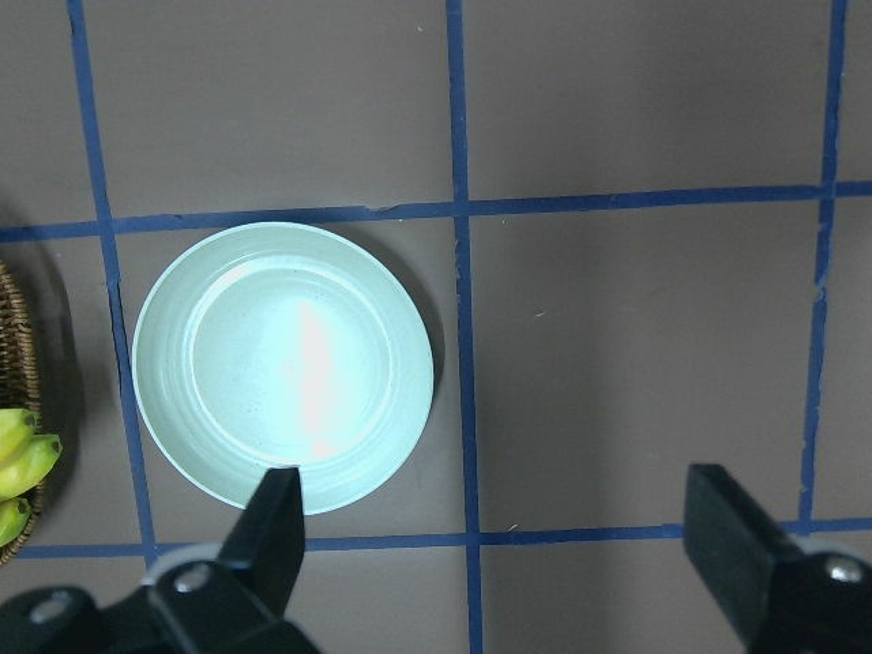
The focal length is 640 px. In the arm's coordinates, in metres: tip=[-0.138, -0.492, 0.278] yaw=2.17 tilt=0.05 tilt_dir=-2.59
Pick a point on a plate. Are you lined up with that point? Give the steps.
Plate: at (282, 353)
Going straight down, the gripper lands at: (472, 315)
Offset right in the image: about -0.130 m
Offset up in the image: about -0.023 m
Image right, in the arm's axes = (cos(yaw), sin(yaw)) = (cos(2.17), sin(2.17)) = (-0.564, 0.826)
Image up, in the arm's axes = (-sin(yaw), cos(yaw)) = (-0.826, -0.564)
Move = offset right * image right + offset up * image up = -0.130 * (-0.564, 0.826) + (-0.023) * (-0.826, -0.564) = (0.092, -0.094) m
New position = tip + move = (-0.138, -0.492) + (0.092, -0.094) = (-0.046, -0.586) m
Distance to move = sqrt(0.092^2 + (-0.094)^2) = 0.132 m
Lined up (within 0.02 m)? 0.132 >= 0.02, so no
